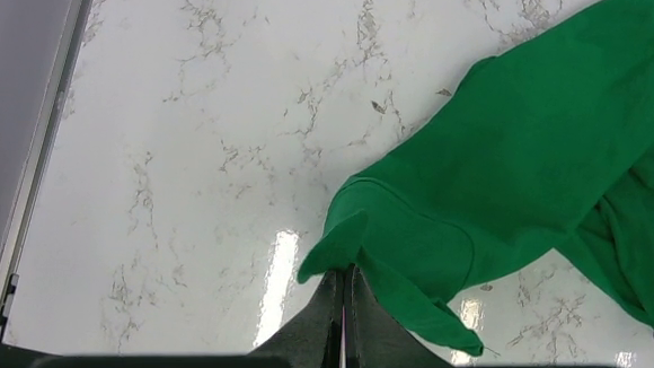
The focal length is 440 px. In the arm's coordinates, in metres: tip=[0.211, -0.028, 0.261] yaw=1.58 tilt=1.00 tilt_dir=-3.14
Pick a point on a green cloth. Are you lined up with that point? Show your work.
Green cloth: pixel (564, 146)
Spot straight below the gripper: (342, 278)
Gap right in the image ≈ 0.194 m
Gap up in the image ≈ 0.114 m
Image right, in the arm's axes = (cos(yaw), sin(yaw)) = (cos(1.58), sin(1.58)) = (-0.009, 1.000)
Image up, in the arm's axes = (-sin(yaw), cos(yaw)) = (-1.000, -0.009)
Move = gap right × image right + gap up × image up = 0.194 × (-0.009, 1.000) + 0.114 × (-1.000, -0.009) = (-0.116, 0.193) m
Target = tip + move = (0.211, -0.028) + (-0.116, 0.193) = (0.095, 0.165) m
Distance to move = √((-0.116)² + 0.193²) = 0.225 m
Lined up (within 0.02 m)? 0.225 ≥ 0.02, so no
